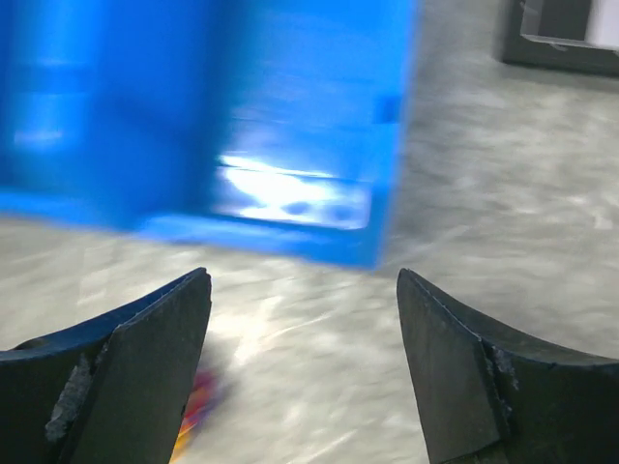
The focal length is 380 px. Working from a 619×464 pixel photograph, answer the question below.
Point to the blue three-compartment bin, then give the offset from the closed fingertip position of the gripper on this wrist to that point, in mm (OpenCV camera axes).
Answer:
(193, 116), offset (-80, -97, 113)

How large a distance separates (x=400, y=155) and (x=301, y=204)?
0.075 metres

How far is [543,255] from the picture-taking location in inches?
9.51

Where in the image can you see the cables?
[196,406]

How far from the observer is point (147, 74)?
208mm

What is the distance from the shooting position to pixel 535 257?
0.794 ft

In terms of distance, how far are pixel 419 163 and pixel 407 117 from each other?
0.032 metres

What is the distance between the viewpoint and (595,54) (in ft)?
0.734

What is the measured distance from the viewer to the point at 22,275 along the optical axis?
0.945 feet

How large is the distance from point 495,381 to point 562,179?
0.735 ft

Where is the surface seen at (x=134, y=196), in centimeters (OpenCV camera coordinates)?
(-10.2, -1.9, 21.1)

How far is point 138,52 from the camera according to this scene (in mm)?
199

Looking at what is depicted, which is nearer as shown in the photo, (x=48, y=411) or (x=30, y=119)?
(x=48, y=411)

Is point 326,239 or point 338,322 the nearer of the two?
point 326,239

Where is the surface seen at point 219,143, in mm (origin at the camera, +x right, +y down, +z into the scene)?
(-70, -61, 270)

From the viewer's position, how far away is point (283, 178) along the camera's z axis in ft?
0.864

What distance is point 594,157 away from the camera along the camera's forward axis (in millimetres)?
240

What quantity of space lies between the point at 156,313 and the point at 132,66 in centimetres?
15.4

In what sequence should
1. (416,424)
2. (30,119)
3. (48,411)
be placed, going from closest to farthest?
(48,411) < (30,119) < (416,424)
